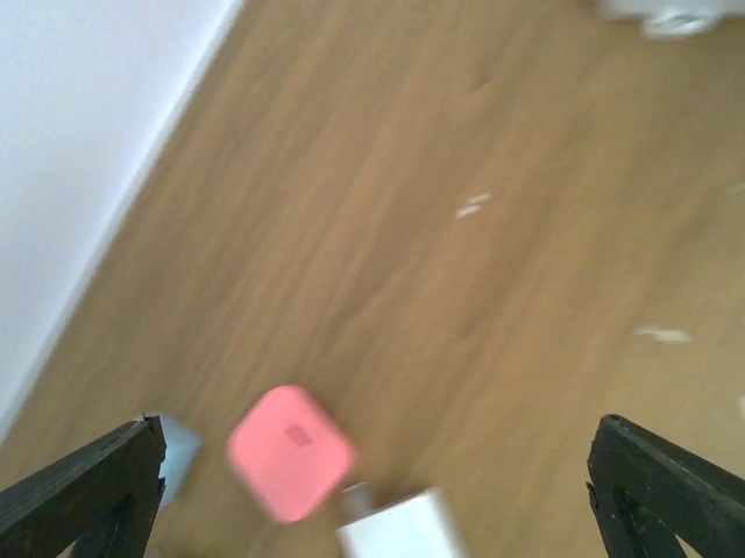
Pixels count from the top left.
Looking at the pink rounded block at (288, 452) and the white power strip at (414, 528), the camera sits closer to the white power strip.
